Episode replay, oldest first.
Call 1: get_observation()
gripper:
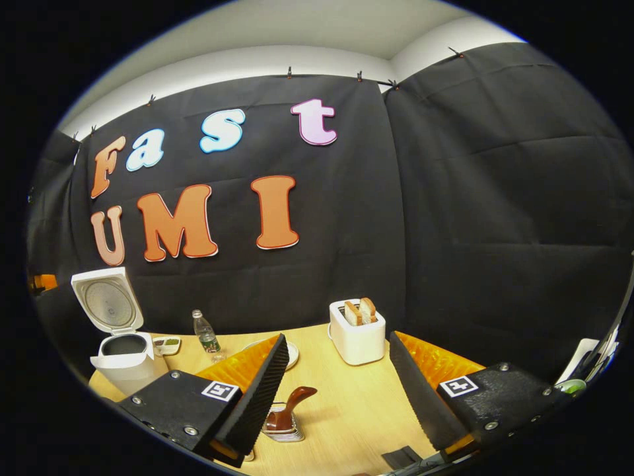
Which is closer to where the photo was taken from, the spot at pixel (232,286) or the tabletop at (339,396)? the tabletop at (339,396)
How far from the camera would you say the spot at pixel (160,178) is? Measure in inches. 26.4 in
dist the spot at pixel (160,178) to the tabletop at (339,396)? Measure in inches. 40.9 in
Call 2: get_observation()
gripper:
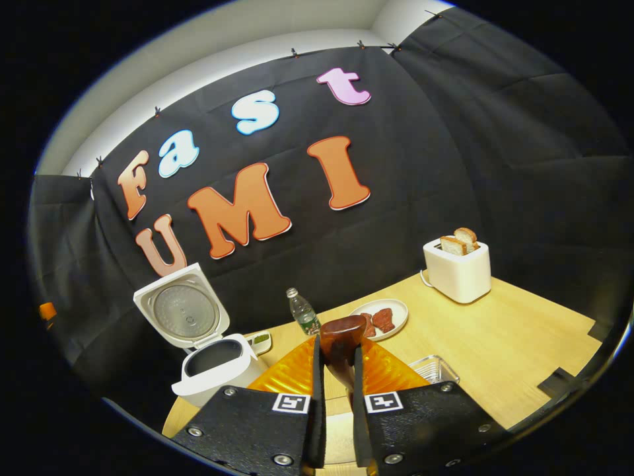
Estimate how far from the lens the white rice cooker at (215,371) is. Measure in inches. 12.3 in
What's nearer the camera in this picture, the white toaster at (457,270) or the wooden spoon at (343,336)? the wooden spoon
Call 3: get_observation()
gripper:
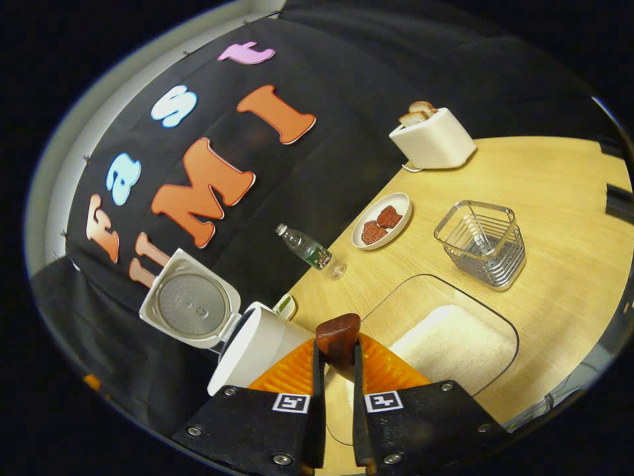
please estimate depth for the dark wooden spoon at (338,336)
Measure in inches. 4.3 in
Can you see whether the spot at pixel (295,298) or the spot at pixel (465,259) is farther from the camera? the spot at pixel (295,298)
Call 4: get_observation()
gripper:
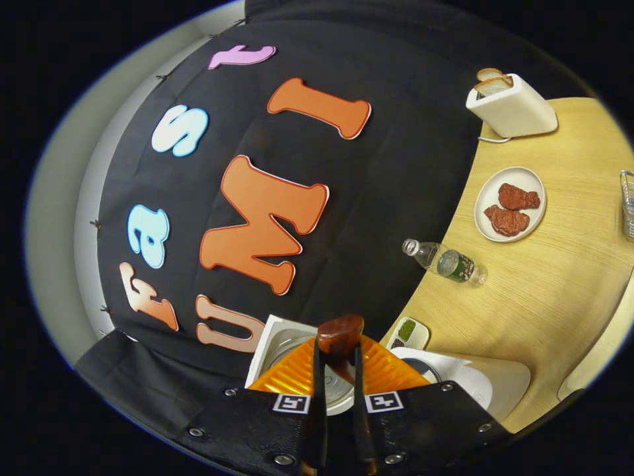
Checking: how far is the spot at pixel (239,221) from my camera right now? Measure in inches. 22.7 in
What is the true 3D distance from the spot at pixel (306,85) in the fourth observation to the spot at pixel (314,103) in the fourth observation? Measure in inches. 3.3 in
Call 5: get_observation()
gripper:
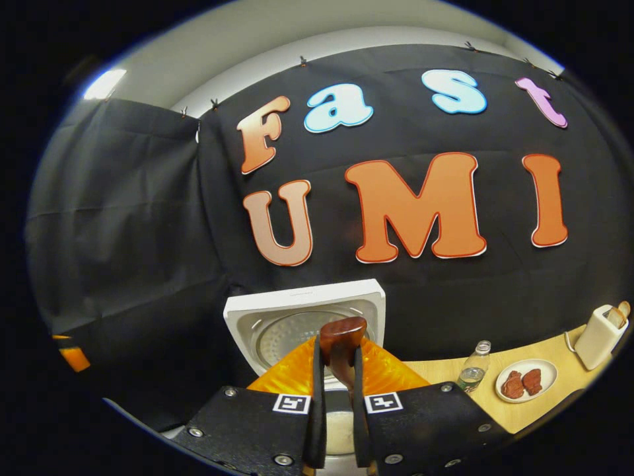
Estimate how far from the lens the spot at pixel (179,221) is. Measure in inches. 29.4 in
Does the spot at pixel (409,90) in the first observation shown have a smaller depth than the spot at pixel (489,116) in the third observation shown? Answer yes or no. no
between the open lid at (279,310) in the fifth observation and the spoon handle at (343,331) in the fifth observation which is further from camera the open lid
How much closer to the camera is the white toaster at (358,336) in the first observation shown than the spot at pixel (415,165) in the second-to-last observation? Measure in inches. 2.9 in
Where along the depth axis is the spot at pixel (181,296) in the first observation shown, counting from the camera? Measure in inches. 29.4 in
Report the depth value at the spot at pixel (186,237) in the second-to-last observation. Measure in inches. 22.9 in
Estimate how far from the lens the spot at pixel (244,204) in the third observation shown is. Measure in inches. 28.8 in
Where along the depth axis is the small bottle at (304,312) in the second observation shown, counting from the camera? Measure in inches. 23.2 in
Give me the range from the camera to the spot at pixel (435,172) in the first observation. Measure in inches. 28.4 in
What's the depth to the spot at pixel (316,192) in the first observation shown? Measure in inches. 31.8 in
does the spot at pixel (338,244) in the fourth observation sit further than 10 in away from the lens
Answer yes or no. yes
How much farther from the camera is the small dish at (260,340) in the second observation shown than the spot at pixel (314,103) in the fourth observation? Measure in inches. 9.0 in
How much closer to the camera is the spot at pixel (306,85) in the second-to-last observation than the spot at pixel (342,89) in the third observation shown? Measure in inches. 5.7 in
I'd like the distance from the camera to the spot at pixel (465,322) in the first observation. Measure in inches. 23.3 in
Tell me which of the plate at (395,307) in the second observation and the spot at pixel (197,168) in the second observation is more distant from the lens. the spot at pixel (197,168) in the second observation
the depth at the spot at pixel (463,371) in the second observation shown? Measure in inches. 9.8 in
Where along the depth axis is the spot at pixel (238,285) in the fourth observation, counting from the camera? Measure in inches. 24.7 in
